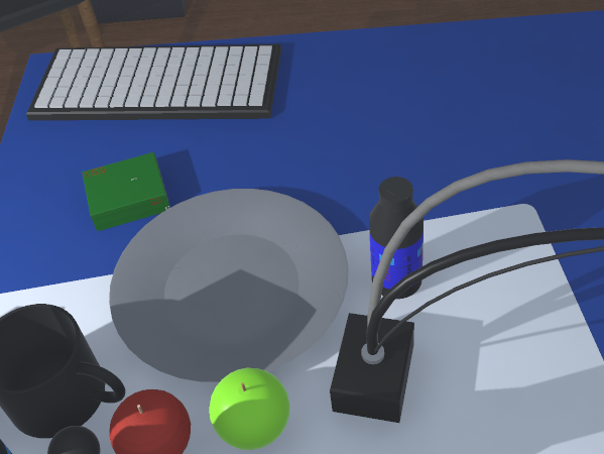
Find the distance between the ball @ (74, 451) and the surface at (567, 253). Tell me briefly.
Measured point to point, the ball @ (74, 451) and the surface at (567, 253) are 42.5 cm apart.
What depth would a depth sensor at the camera report for the ball @ (74, 451)? Tell me briefly.
The ball @ (74, 451) lies at roughly 68.4 cm from the camera.
distance the surface at (139, 180) and the box @ (125, 192)
Tell me briefly.
Straight-line distance, the surface at (139, 180) to the box @ (125, 192): 2.1 cm.
Please report the distance between the lens and the plate @ (228, 285). Tell me briefly.
The plate @ (228, 285) lies at roughly 82.5 cm from the camera.
Let me know the depth of the surface at (388, 124). Tell me briefly.
The surface at (388, 124) appears at a camera distance of 96.1 cm.
